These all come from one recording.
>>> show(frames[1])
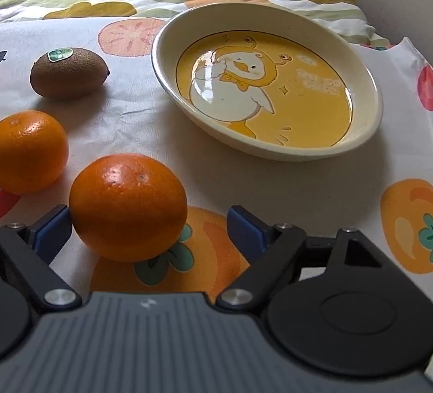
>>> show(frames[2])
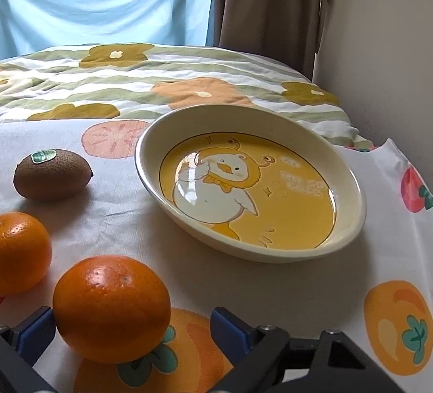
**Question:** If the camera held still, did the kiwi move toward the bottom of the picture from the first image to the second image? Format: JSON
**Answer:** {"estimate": "yes"}

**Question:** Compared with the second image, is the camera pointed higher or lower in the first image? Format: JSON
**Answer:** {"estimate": "lower"}

